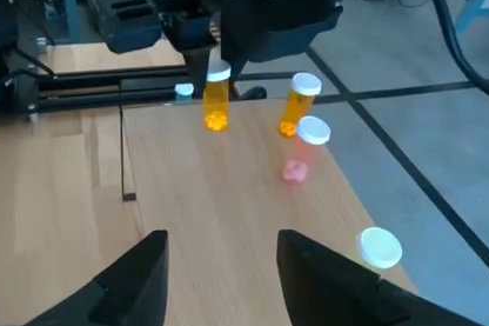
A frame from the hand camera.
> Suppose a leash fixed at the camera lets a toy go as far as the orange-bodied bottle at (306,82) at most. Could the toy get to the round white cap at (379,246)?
yes
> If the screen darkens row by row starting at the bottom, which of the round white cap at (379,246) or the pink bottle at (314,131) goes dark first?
the round white cap
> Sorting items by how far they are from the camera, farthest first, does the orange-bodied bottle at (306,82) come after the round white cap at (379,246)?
no
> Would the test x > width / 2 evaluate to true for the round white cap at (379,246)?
yes
